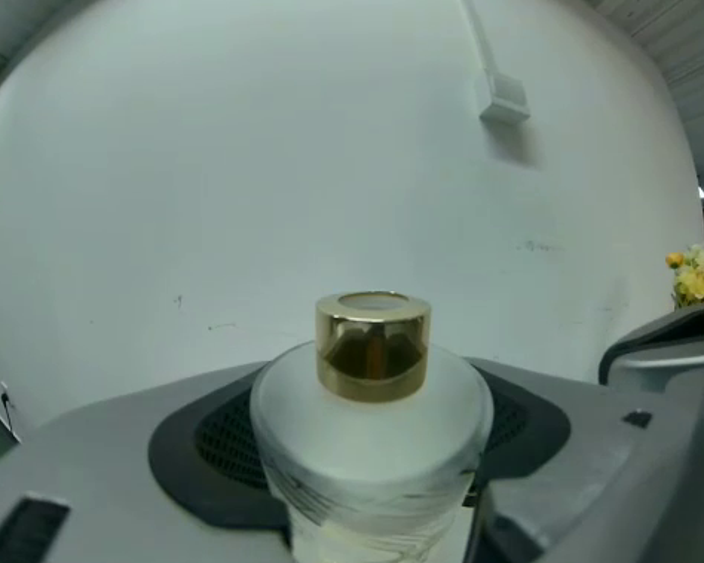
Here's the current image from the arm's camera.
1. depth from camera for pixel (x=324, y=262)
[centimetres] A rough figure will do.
Looks like 31 cm.
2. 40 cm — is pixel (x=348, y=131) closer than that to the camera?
yes
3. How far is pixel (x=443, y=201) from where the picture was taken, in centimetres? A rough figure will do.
About 30 cm.
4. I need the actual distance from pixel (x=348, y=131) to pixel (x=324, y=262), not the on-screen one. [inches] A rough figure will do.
8 in or so.
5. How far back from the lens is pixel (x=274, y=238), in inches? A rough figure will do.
Depth: 12 in.
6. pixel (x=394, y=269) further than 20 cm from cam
yes
